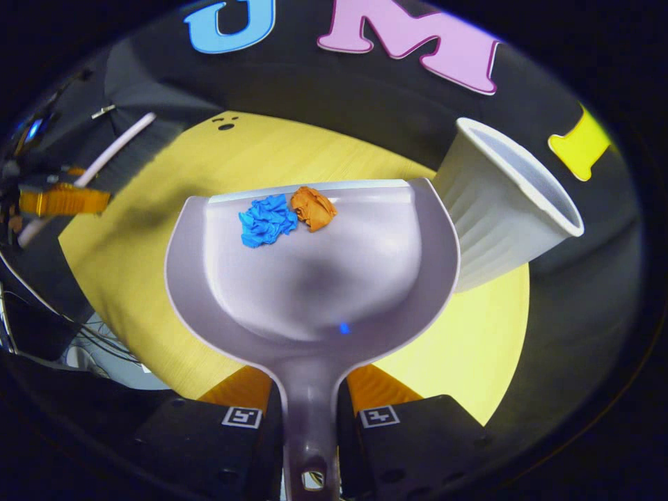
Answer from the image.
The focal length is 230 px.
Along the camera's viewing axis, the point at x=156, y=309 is 19.0 centimetres out.
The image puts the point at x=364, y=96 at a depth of 33.1 centimetres.
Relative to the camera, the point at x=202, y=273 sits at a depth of 14.6 centimetres.
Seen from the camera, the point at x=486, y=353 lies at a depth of 20.8 centimetres.
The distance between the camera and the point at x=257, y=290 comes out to 14.6 centimetres.
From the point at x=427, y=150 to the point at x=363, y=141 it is 13.8 centimetres.
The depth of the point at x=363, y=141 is 42.7 centimetres.
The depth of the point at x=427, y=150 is 37.8 centimetres.
